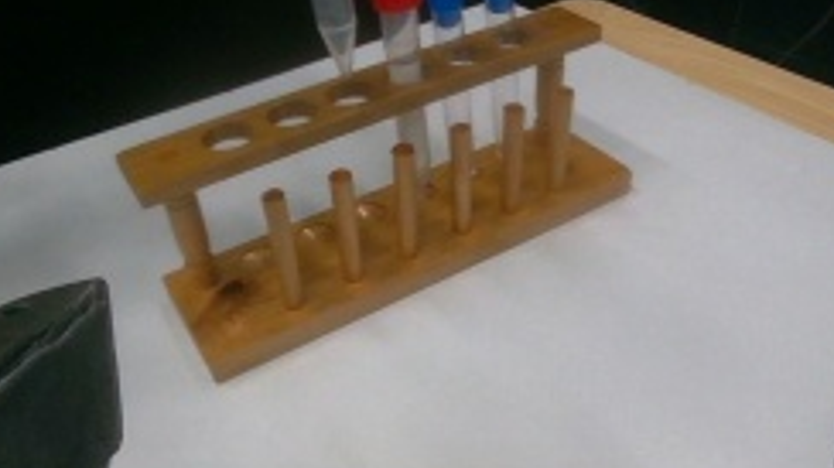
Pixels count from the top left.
Query: Give the horizontal direction the wooden rack at (268,292) has to move in to be centred in the image.
a) left
b) right
Result: b) right
Query: If the fingers spread to 8 cm, is the wooden rack at (268,292) too wide for them?
a) Yes
b) No
Result: a) Yes
